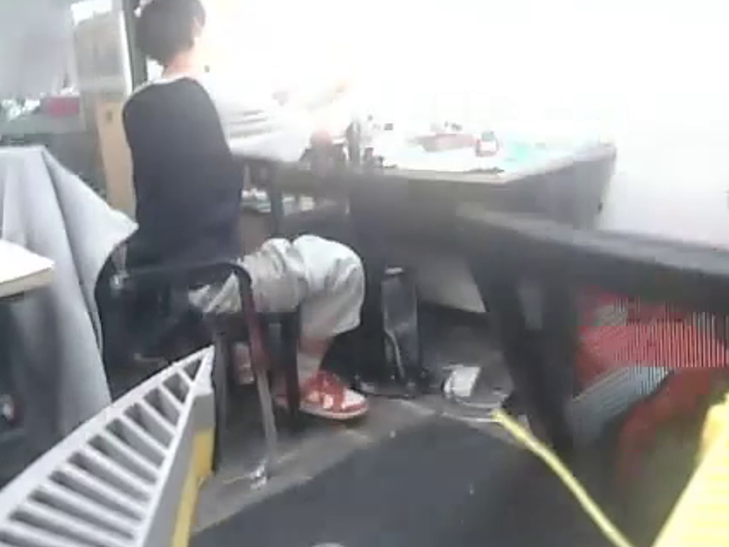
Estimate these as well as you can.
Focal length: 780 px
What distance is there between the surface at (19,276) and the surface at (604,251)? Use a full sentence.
Measured in 3D, the distance from the surface at (19,276) to the surface at (604,251) is 3.8 feet.

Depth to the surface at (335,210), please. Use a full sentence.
In this image, the depth of the surface at (335,210) is roughly 7.2 feet.

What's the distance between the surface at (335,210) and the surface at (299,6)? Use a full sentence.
Between the surface at (335,210) and the surface at (299,6), the distance is 3.1 feet.

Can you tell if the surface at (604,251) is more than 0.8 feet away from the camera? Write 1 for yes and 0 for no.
1

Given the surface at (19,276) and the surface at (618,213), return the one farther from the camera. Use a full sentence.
Ranking the surface at (19,276) and the surface at (618,213) by depth, the farther comes out as the surface at (618,213).

